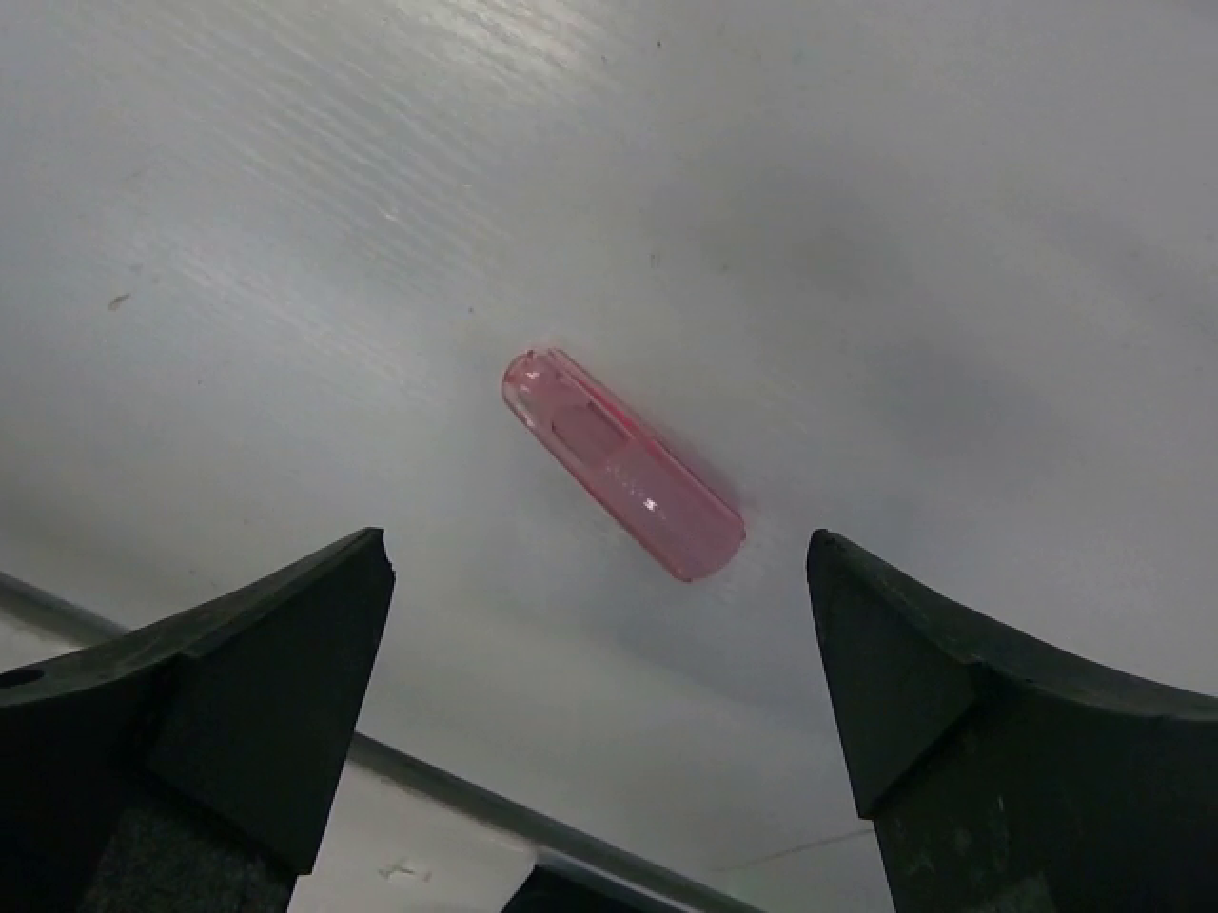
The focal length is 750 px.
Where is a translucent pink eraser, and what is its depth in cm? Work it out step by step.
Position in the image: (585, 427)
Edge pixels: (517, 357), (724, 564)
Span in pixels = √((724 − 517)² + (564 − 357)²) = 293 px
Actual span ≈ 8.6 cm
Distance from the camera = focal length × actual span / span in pixels = 750 × 8.6 / 293 = 22.0 cm
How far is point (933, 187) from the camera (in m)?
0.191
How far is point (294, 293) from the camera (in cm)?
20.4
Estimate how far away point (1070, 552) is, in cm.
23.1
